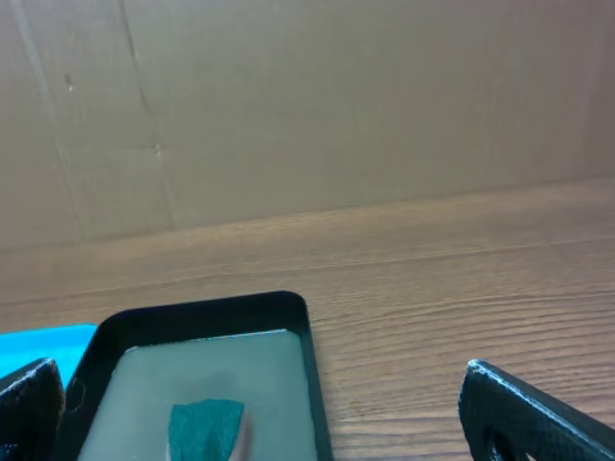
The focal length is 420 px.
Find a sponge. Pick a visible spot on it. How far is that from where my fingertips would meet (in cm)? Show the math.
Where the fingertips would meet: pixel (258, 381), depth ≈ 9.5 cm
Sponge: pixel (205, 429), depth ≈ 26.5 cm
Ahead = object depth − fingertip depth = 26.5 − 9.5 = 17.0 cm
Right of the fingertips ≈ -3.4 cm
Down from the fingertips ≈ 9.4 cm
Distance = √(ahead² + right² + down²) = √(17.0² + (-3.4)² + 9.4²) = 19.7 cm
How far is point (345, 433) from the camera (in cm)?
28.6
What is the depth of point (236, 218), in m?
0.65
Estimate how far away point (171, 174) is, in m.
0.62
